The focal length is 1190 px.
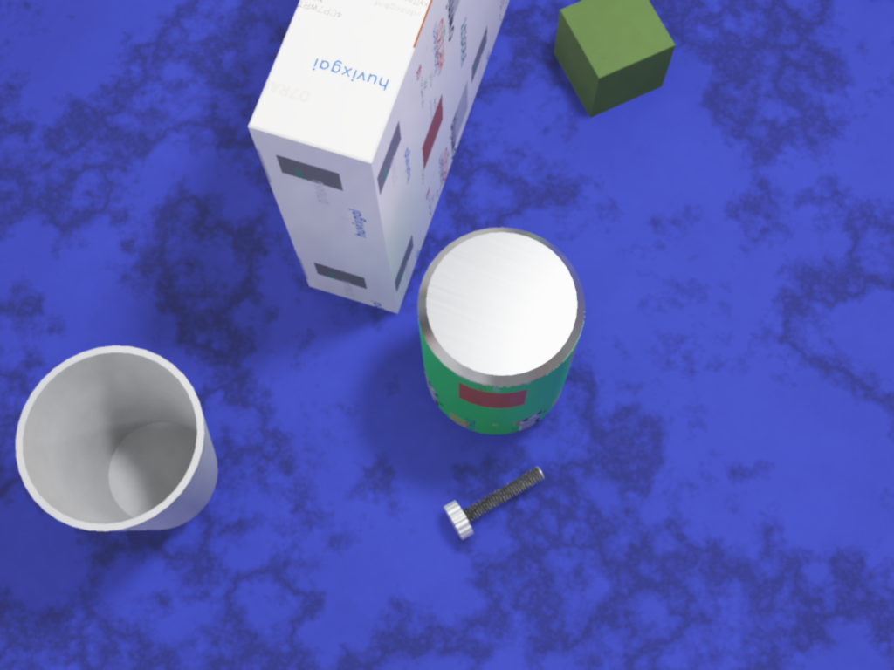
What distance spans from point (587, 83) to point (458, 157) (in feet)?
0.27

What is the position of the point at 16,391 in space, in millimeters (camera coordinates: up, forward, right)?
(-30, 627, -227)

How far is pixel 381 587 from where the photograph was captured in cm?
59.6

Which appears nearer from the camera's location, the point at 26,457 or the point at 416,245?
the point at 26,457

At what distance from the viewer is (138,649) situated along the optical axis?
1.932 ft

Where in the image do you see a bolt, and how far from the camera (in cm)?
(489, 502), 59.5 cm

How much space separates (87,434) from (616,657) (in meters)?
0.28

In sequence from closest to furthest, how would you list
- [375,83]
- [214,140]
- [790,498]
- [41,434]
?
[375,83], [41,434], [790,498], [214,140]

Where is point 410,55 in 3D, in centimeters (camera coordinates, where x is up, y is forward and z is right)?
(11.0, 46.7, -1.4)

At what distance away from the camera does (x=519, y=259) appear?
528 mm

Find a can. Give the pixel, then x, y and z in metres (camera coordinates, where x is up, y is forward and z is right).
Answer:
[498,328], at (0.003, 0.519, 0.023)

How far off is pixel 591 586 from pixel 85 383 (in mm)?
265

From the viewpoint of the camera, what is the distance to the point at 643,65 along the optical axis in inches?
25.02

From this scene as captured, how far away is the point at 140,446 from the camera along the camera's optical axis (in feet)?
2.01

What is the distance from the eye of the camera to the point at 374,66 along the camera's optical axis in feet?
1.53

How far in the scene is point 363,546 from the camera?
0.60 m

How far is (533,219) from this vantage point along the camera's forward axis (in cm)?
65.1

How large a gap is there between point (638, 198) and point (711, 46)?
10.4 cm
